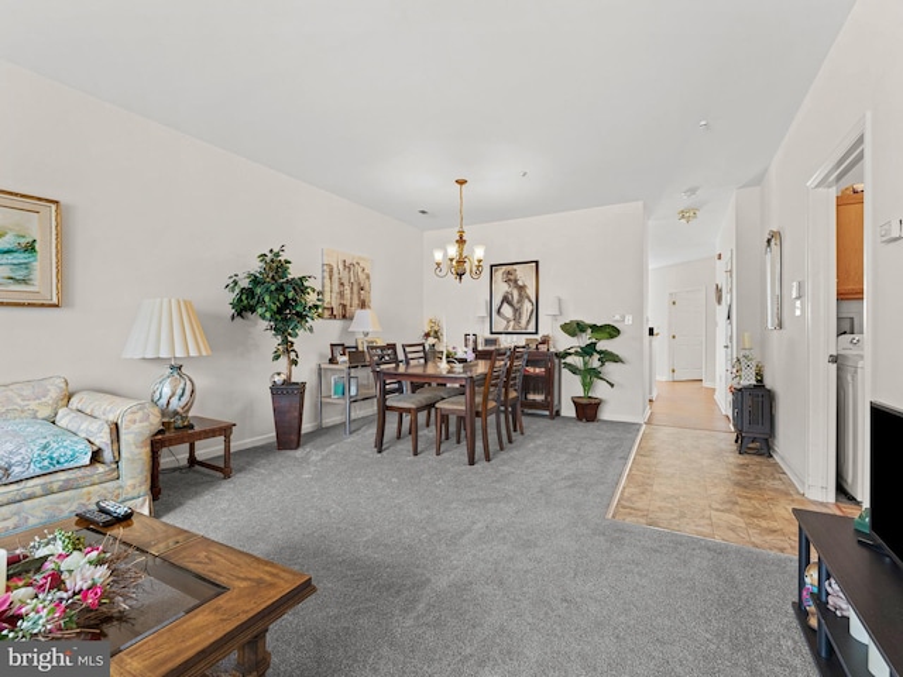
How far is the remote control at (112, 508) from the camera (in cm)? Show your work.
Opposite edges: (97, 501), (131, 517)
Physical span parallel to the image plane ≈ 13.9 cm
Span in pixels = √((131 − 97)² + (517 − 501)²) = 38 px
Focal length ≈ 440 px
Depth = focal length × physical span ÷ span in pixels = 440 × 13.9 ÷ 38 = 160.9 cm
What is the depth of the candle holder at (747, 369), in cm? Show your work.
Opposite edges: (746, 349), (746, 385)
Physical span parallel to the image plane ≈ 32.7 cm
Span in pixels = 385 − 349 = 36 px
Depth = focal length × physical span ÷ span in pixels = 440 × 32.7 ÷ 36 = 399.7 cm
